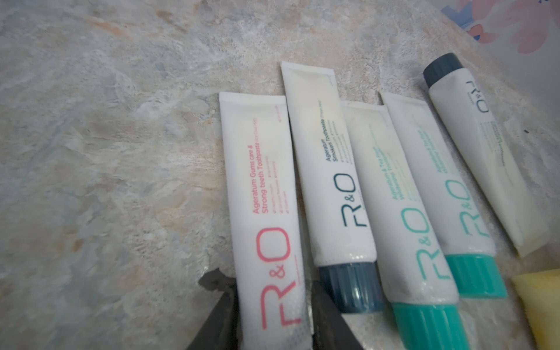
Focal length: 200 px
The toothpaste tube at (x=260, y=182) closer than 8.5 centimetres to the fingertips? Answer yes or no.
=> yes
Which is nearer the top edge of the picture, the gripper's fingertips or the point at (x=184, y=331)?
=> the gripper's fingertips
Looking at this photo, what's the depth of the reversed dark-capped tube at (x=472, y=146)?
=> around 16.9 centimetres
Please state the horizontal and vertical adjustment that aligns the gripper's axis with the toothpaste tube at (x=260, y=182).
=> 0.9 centimetres to the left and 3.8 centimetres up
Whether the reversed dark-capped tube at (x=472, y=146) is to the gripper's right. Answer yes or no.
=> yes
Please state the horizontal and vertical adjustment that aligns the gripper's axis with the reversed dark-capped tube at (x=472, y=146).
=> 16.9 centimetres to the right and 3.3 centimetres up
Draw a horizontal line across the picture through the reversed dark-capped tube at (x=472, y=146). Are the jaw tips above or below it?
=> below
